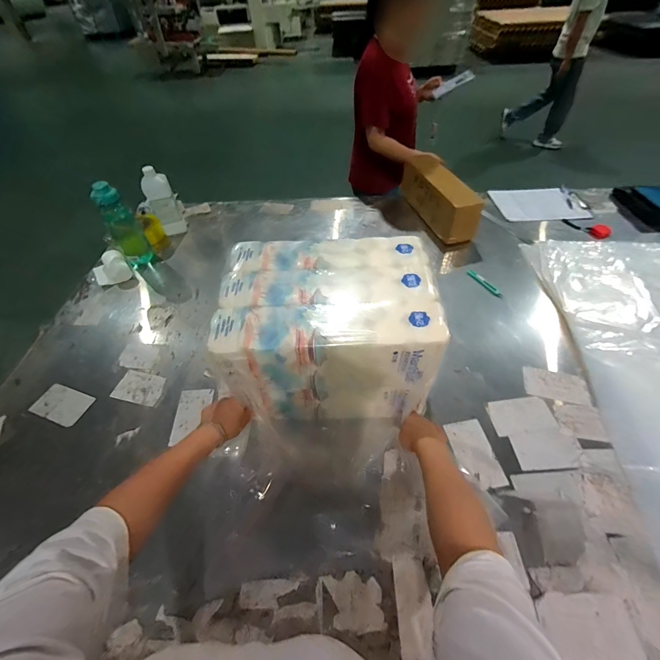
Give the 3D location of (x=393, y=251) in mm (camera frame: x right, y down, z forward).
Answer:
(124, -155, 613)

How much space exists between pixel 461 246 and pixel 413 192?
28.5 cm

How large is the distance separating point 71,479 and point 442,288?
3.256ft

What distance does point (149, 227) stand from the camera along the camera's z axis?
44.16 inches

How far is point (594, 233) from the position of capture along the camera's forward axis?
3.402 feet

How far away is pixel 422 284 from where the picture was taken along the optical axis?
546mm

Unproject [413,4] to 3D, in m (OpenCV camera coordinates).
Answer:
(0.300, -1.172, 1.124)

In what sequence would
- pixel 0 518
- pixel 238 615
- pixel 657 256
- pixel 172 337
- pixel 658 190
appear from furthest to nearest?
pixel 658 190 > pixel 657 256 > pixel 172 337 > pixel 0 518 > pixel 238 615

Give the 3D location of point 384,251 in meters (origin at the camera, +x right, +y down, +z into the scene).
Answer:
(0.108, -0.155, 0.616)

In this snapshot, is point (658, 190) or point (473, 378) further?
point (658, 190)

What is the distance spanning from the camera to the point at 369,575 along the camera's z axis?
1.624 feet

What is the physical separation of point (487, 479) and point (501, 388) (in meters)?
0.208

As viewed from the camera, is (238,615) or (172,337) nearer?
(238,615)

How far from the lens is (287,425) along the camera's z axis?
0.644 metres

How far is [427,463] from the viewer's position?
1.414 feet

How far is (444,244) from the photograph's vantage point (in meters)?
1.063

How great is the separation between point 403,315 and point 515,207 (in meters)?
0.952

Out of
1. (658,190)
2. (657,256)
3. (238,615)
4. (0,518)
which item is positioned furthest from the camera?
(658,190)

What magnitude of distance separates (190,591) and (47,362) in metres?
0.656

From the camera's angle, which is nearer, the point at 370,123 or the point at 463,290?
the point at 463,290

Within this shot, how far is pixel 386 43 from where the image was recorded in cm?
117.8

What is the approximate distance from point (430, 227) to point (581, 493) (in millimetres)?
853

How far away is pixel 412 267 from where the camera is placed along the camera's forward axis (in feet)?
1.885
